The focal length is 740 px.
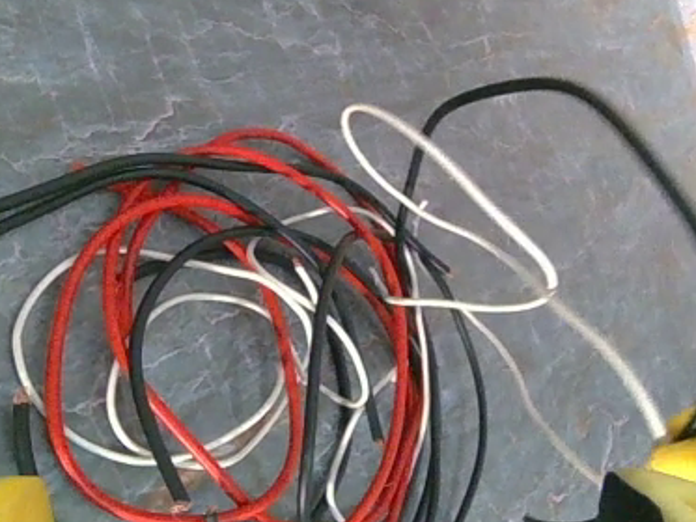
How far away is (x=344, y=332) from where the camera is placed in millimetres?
234

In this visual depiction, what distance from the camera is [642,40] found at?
577mm

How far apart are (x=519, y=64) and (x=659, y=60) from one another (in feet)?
0.868

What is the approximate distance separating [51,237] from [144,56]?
0.064 m

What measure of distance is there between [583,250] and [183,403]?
0.270 m

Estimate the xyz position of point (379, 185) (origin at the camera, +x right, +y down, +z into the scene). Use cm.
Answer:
(1.2, -2.9, 27.7)

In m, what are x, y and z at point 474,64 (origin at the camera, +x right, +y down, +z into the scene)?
(0.061, -0.096, 0.356)

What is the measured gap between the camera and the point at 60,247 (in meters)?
0.175

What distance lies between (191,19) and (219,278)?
0.271 feet

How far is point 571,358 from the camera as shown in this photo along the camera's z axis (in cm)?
35.9

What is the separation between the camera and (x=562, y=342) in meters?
0.356

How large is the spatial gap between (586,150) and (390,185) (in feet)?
0.660

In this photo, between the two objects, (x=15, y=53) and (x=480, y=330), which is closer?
(x=15, y=53)

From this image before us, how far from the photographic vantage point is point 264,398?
0.212 metres

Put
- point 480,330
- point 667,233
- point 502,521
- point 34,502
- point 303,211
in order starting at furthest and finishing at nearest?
point 667,233, point 480,330, point 502,521, point 303,211, point 34,502

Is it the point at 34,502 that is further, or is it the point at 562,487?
the point at 562,487

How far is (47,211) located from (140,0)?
0.251 feet

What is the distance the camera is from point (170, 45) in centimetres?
21.6

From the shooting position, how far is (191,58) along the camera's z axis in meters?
0.220

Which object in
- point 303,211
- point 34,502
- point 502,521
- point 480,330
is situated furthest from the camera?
point 480,330

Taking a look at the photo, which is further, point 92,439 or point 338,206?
point 338,206

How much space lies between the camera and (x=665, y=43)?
62.0 cm

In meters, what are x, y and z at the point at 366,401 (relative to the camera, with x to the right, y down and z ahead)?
(0.006, 0.046, 0.242)
